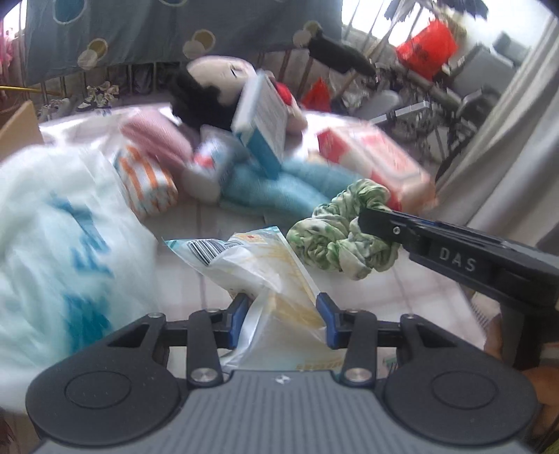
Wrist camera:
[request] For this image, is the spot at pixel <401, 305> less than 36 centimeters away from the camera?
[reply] Yes.
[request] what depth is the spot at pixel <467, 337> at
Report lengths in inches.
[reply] About 9.7 inches.
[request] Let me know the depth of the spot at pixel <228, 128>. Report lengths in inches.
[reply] About 12.2 inches.
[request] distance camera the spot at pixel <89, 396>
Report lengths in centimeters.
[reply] About 4.1 centimeters.
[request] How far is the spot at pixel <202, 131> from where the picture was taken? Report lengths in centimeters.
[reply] About 27.6 centimeters.
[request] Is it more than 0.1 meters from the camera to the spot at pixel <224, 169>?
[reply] Yes.
